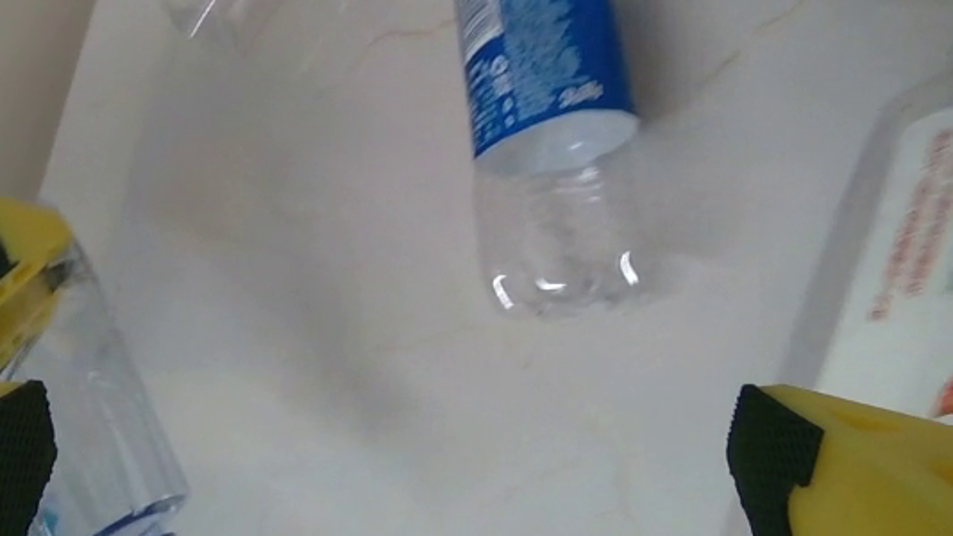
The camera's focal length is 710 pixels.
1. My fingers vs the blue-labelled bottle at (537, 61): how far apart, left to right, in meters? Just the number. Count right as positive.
0.052
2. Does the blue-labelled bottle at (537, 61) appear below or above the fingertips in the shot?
above
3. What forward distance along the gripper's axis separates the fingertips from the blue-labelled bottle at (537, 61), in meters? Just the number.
0.172
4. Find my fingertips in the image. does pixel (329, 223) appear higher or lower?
higher
